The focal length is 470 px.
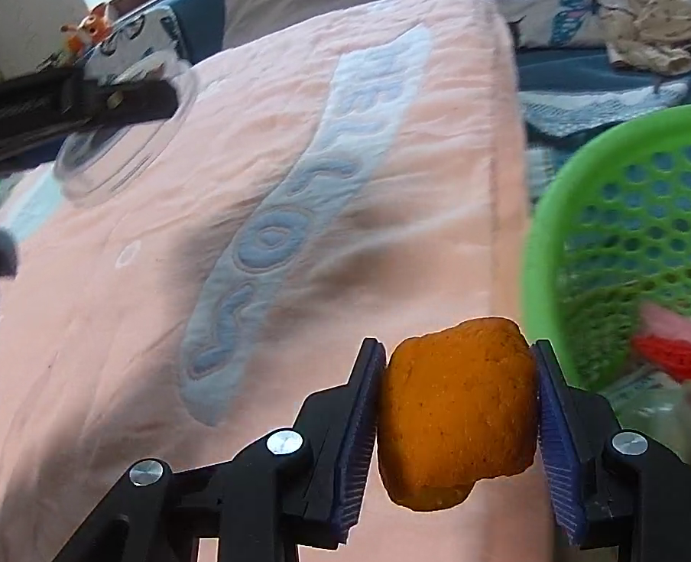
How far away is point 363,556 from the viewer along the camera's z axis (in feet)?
0.521

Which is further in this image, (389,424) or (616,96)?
(616,96)

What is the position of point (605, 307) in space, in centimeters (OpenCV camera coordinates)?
(18.3, 2.2, 29.8)

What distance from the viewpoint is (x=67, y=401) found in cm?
27.8

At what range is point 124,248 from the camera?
1.193ft

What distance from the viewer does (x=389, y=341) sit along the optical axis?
214 millimetres

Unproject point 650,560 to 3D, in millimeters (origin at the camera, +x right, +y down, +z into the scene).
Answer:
(38, 40, 46)

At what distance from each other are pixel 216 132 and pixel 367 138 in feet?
0.592

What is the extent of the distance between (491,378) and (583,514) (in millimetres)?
43

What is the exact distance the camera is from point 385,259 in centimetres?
24.5

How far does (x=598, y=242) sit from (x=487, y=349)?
0.181 meters

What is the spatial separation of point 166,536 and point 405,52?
0.431 m

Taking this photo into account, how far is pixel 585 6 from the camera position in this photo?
799 mm

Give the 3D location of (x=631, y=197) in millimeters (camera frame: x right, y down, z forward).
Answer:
(169, -48, 241)

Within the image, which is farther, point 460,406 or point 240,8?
point 240,8

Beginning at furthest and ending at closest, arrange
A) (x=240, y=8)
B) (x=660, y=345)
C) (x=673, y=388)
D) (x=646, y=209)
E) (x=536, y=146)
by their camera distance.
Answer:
(x=240, y=8) > (x=536, y=146) > (x=660, y=345) > (x=646, y=209) > (x=673, y=388)

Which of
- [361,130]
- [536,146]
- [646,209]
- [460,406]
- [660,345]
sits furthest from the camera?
[536,146]

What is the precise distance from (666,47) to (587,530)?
98.8 cm

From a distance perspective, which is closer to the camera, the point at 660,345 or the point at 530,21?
the point at 660,345

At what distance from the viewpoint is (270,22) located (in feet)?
3.575

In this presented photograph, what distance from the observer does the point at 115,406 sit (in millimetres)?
258

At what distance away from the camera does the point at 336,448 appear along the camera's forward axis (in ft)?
0.276

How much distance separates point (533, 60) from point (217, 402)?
0.935 metres
